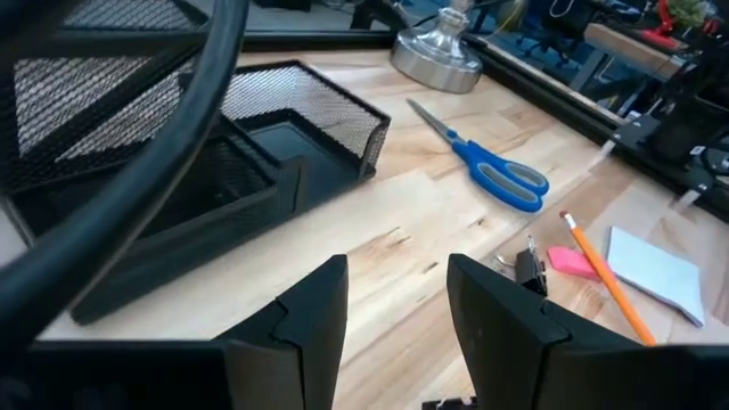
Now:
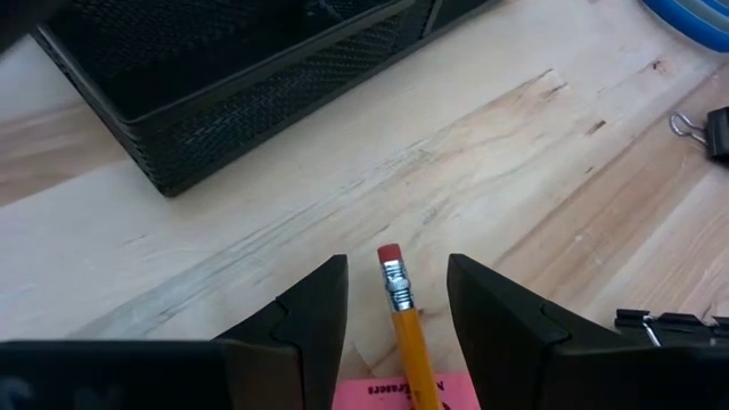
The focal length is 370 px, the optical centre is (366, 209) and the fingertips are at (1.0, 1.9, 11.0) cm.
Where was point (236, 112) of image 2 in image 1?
[154, 260]
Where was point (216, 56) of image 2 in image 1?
[142, 224]
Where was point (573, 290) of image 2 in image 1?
[398, 391]
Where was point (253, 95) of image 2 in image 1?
[169, 248]
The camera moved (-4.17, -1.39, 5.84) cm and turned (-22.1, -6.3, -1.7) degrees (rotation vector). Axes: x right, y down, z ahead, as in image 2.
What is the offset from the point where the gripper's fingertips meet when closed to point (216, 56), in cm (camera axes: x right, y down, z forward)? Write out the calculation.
Match in image 1: (142, 224)
Lens distortion: small, but there's too little parallax to triangulate reliably
Estimated depth ≈ 14.0 cm
Right of the camera = (x - centre x) * depth / focal length = (216 - 366) * 14.0 / 370 = -5.7 cm
Down from the camera = (y - centre y) * depth / focal length = (56 - 209) * 14.0 / 370 = -5.8 cm
Offset = (right, down, depth) - fingertips = (-5.7, -5.8, 14.0) - (1.0, 1.9, 11.0) = (-6.7, -7.7, 3.0) cm
Is that point where the fingertips would close? no
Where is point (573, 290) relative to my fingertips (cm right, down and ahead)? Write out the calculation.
Match in image 1: (398, 391)
Lens distortion: small
Without the rotation = (398, 391) rotated by (22.1, 6.3, 1.7) degrees = (432, 238)
Shift in x = 432 - 573 = -141 px
Pixels from centre = 432 - 366 = 66 px
Depth = (focal length * move right - pixels from centre * move ahead) / shift = (370 * (-4.17) - 66 * 5.84) / (-141) = (-1542.9 - 385.44) / (-141) = -1928.34 / (-141) = 13.7 cm
Right of the camera = (x - centre x) * depth / focal length = (573 - 366) * 13.7 / 370 = 7.7 cm
Down from the camera = (y - centre y) * depth / focal length = (290 - 209) * 13.7 / 370 = 3.0 cm
Offset = (right, down, depth) - fingertips = (7.7, 3.0, 13.7) - (1.0, 1.9, 11.0) = (6.7, 1.1, 2.7) cm
Is that point where the fingertips would close? no
